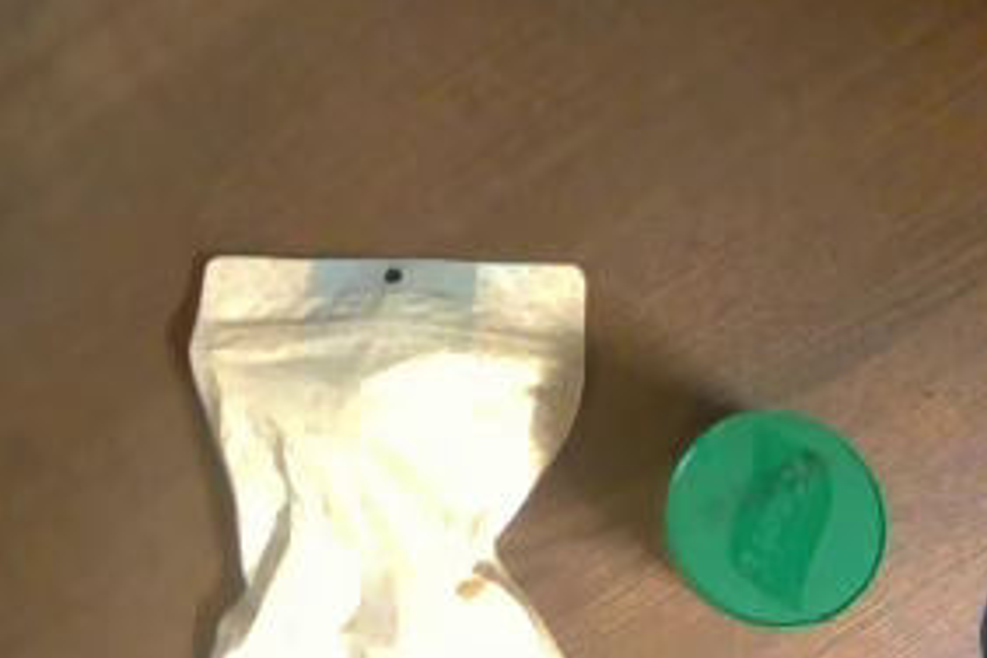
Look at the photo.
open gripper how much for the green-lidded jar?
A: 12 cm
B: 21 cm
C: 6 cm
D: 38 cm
C
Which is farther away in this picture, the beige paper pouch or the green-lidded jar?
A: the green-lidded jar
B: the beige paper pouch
B
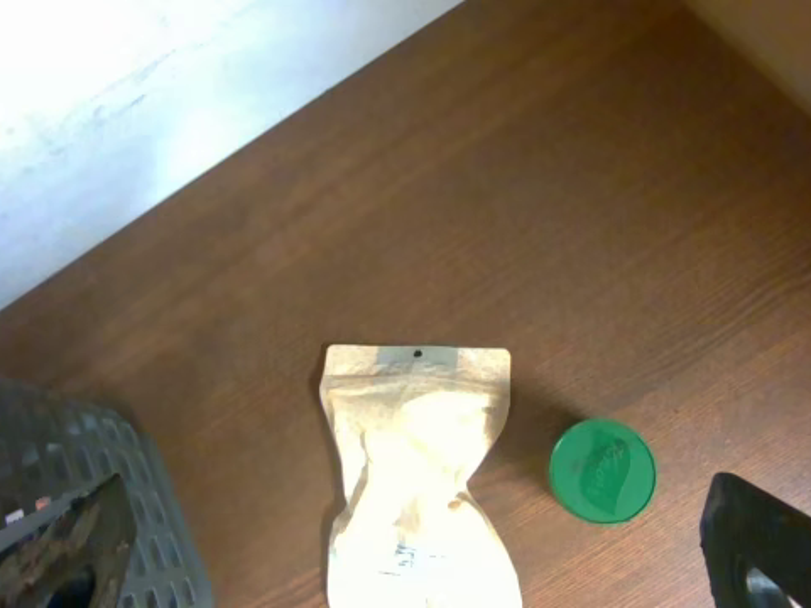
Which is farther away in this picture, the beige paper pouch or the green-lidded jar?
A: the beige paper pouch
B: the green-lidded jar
A
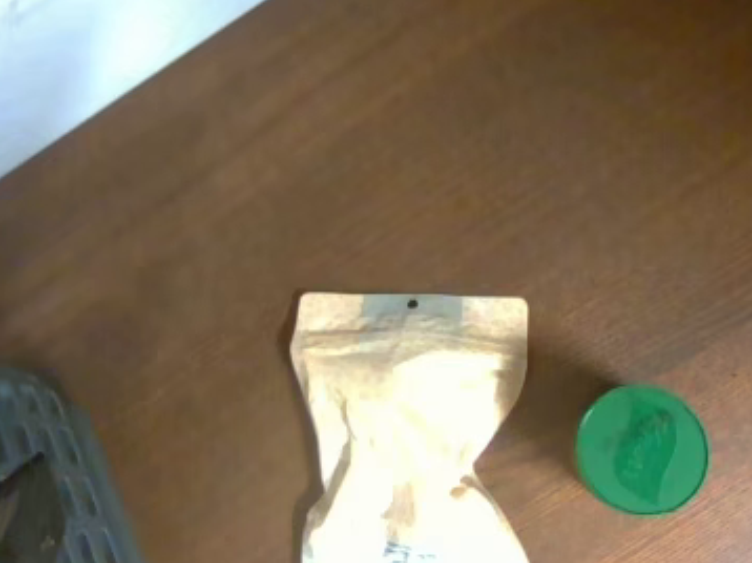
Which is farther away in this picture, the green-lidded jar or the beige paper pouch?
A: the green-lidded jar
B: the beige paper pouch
B
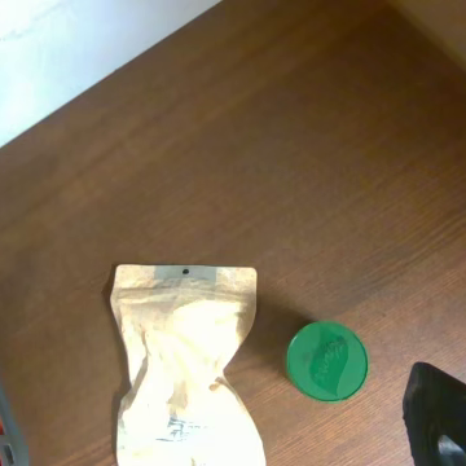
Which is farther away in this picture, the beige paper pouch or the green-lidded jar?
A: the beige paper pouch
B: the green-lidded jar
A
